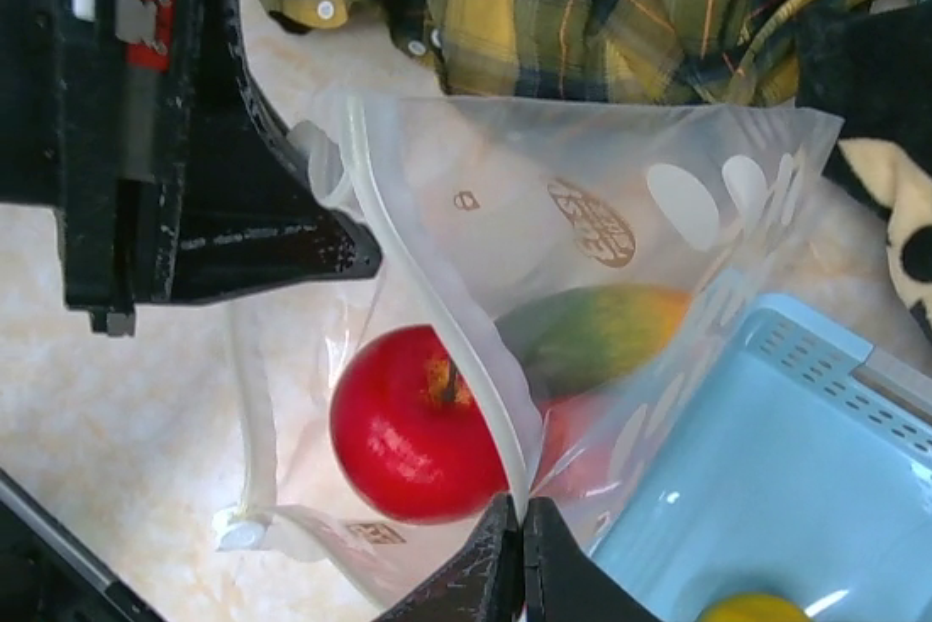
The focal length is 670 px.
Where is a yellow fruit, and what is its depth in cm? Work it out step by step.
Location: (748, 609)
Opposite edges: (705, 610), (800, 610)
Size in the image = 800 - 705 = 95 px
True size ~ 5.1 cm
Distance = focal length * true size / size in the image = 670 * 5.1 / 95 = 36.0 cm
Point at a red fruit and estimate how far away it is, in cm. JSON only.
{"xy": [416, 451], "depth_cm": 22.8}
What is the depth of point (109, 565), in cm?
46.6
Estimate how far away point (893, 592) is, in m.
0.39
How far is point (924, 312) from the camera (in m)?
0.36
